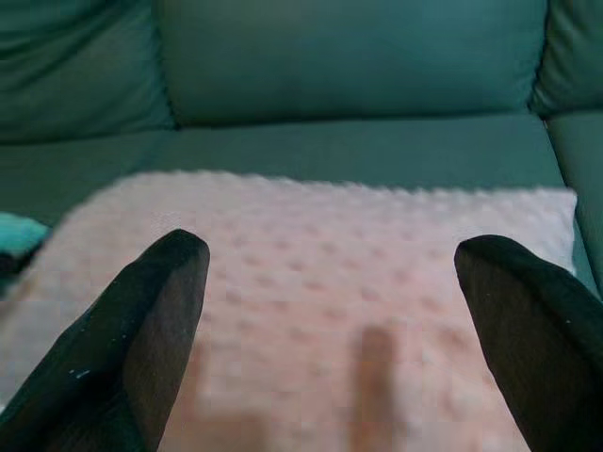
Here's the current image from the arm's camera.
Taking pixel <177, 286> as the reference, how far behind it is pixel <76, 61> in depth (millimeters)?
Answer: 532
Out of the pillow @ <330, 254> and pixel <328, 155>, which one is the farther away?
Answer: pixel <328, 155>
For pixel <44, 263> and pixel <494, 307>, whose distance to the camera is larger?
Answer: pixel <44, 263>
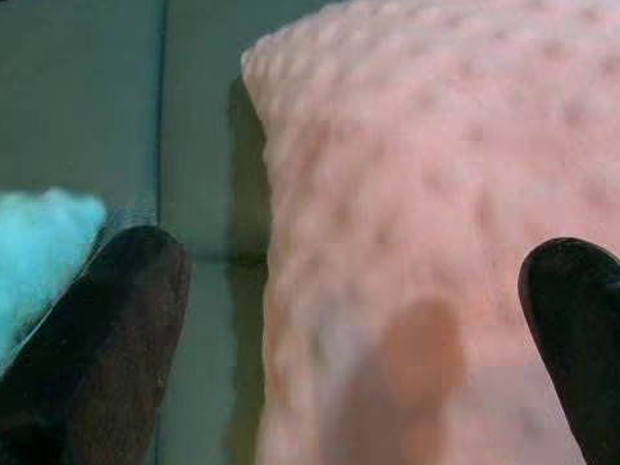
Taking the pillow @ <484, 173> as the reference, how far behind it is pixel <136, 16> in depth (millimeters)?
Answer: 234
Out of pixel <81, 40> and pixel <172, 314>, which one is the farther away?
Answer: pixel <81, 40>
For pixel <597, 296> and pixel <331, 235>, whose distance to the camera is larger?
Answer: pixel <331, 235>
